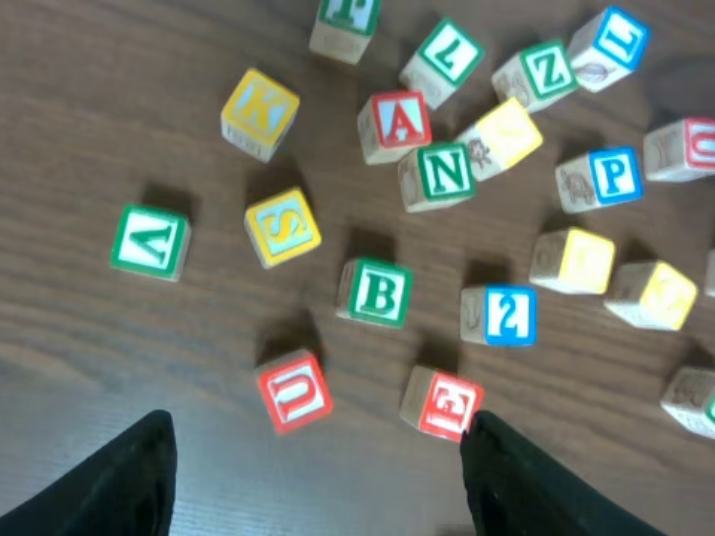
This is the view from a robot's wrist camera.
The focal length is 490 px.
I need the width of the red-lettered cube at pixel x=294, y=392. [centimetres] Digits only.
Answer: 3.1
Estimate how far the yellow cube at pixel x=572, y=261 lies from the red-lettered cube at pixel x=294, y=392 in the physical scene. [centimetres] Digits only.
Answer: 16.8
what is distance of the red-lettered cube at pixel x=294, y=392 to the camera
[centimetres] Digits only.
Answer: 23.5
